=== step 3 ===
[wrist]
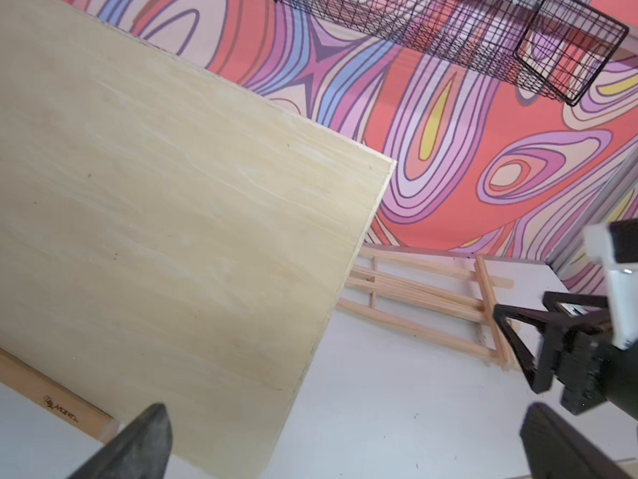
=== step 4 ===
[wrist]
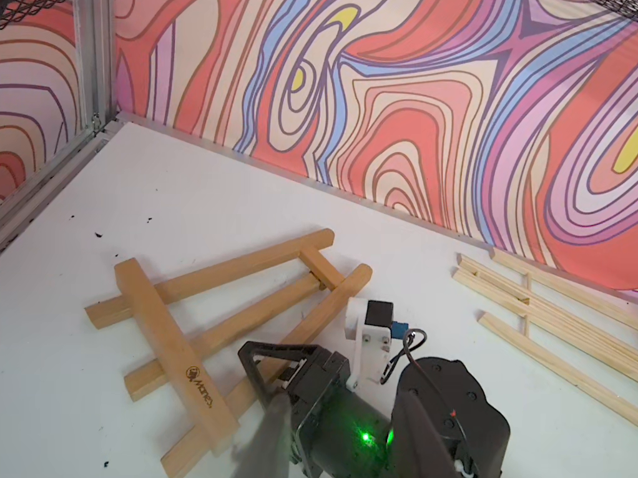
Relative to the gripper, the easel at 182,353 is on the left.
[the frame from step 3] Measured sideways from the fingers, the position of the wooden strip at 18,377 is 29.7cm left.
